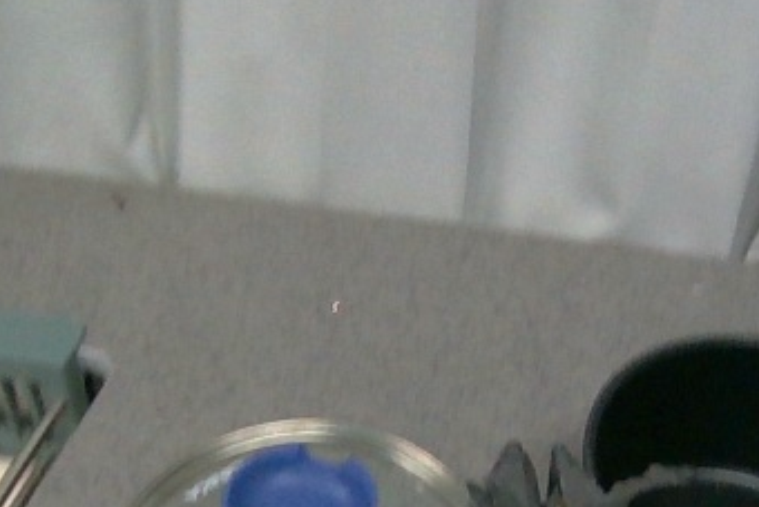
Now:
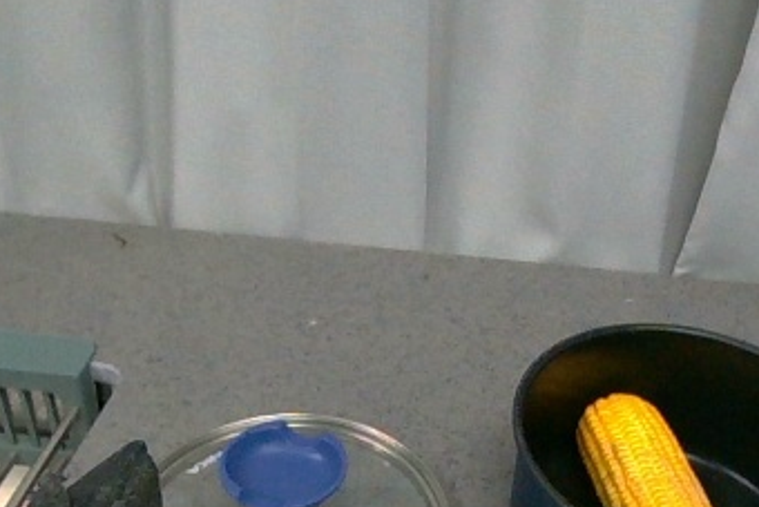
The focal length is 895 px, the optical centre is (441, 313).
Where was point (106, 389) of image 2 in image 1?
[96, 380]
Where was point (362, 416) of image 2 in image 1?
[392, 423]
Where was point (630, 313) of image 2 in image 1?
[699, 306]
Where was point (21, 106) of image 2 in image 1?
[5, 43]
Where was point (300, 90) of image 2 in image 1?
[327, 34]
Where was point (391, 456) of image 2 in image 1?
[427, 483]
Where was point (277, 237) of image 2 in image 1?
[296, 202]
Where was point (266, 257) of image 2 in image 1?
[283, 226]
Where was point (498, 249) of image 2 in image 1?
[547, 223]
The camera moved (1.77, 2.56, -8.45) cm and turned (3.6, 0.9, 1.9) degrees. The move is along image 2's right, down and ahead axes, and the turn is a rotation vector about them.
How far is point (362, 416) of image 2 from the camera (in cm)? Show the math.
Match in image 1: (392, 423)
Lens distortion: small
Without the rotation = (392, 423) rotated by (-3.6, -0.9, -1.9) degrees = (382, 483)
Shift in y = 483 - 416 = 67 px
Pixels from centre = 483 - 313 = 170 px
Depth = (focal length * move down - pixels from centre * move ahead) / shift = (895 * 2.56 - 170 * (-8.45)) / 67 = (2291.2 - (-1436.5)) / 67 = 3727.7 / 67 = 55.6 cm
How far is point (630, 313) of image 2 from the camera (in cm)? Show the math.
Match in image 1: (699, 306)
Lens distortion: small
Without the rotation = (699, 306) rotated by (-3.6, -0.9, -1.9) degrees = (685, 354)
Shift in x = 685 - 630 = 55 px
Pixels from centre = 685 - 441 = 244 px
Depth = (focal length * move right - pixels from centre * move ahead) / shift = (895 * 1.77 - 244 * (-8.45)) / 55 = (1584.15 - (-2061.8)) / 55 = 3645.95 / 55 = 66.3 cm
